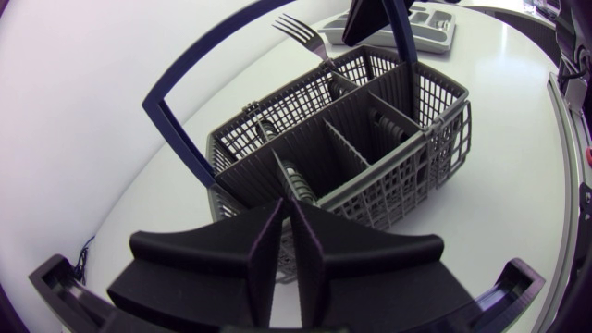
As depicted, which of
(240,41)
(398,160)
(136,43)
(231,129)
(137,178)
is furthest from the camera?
(240,41)

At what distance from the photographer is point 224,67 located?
660 mm

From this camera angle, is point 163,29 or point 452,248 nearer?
point 452,248

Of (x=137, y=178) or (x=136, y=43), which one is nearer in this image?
(x=136, y=43)

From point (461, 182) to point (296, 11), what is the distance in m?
0.886

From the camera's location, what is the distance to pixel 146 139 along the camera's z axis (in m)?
0.553

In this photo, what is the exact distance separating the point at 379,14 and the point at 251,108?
0.174 m

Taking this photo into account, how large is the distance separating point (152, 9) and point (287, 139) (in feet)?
2.065

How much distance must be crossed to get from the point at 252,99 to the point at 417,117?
0.392 metres

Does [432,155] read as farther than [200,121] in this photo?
No

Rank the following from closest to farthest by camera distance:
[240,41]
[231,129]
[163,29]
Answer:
[231,129] → [163,29] → [240,41]

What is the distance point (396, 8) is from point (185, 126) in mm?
614

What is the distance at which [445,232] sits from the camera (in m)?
0.158

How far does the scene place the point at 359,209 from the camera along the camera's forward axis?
0.458 ft

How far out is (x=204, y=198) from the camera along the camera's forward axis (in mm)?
342

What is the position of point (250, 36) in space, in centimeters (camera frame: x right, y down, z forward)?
(-13.6, -41.9, 68.0)

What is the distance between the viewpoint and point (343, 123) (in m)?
0.187

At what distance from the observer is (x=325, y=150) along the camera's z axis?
19.3 centimetres

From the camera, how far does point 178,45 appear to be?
53.1 cm

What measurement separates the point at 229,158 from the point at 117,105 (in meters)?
0.510

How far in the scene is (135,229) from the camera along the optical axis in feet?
1.223

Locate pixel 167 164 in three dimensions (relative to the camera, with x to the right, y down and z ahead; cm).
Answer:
(-31.4, 3.5, 48.9)

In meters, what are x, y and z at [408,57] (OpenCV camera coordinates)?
(0.114, -0.088, 0.160)
